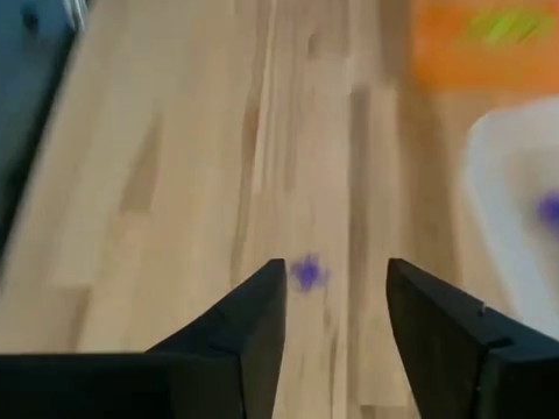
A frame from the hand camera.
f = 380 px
<question>So which is further, pixel (x=164, y=153) or the spider at (x=308, y=274)?</question>
<answer>pixel (x=164, y=153)</answer>
<question>Relative to pixel (x=496, y=256), how far back does pixel (x=391, y=127) sit? Round it.</question>
<answer>about 6 cm</answer>
<question>Could you work out the distance between the spider at (x=308, y=274) and pixel (x=164, y=153)? Round it.</question>
<answer>about 18 cm</answer>
<question>What's the distance to pixel (x=462, y=231) from the camera position? Round it.</question>
<answer>about 30 cm</answer>
<question>Would you say pixel (x=522, y=329) is behind pixel (x=354, y=28), depth-wise, from the camera's view?</question>
<answer>no</answer>
<question>How much distance lies between pixel (x=236, y=363) and pixel (x=462, y=231), point to point? Round it.</question>
<answer>about 29 cm</answer>
<question>For this image, is pixel (x=236, y=363) less than 3 cm away from the camera?</question>
<answer>no</answer>
